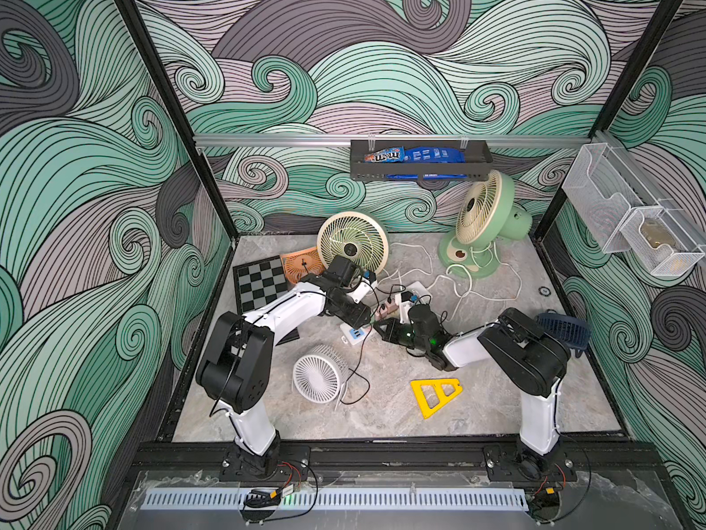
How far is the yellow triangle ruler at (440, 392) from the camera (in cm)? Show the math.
Edges: (417, 400), (463, 384)
Real size ≈ 13.2 cm
Size in the image = √((463 - 417)² + (400 - 384)²) = 49 px
Focal length ≈ 320 px
Distance = focal length · real size / size in the image = 320 · 13.2 / 49 = 86.2 cm
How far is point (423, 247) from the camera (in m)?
1.18
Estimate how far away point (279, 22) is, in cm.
76.7
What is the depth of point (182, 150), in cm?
96.4
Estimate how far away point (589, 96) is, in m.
0.89
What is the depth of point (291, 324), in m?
0.57
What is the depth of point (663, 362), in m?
0.76
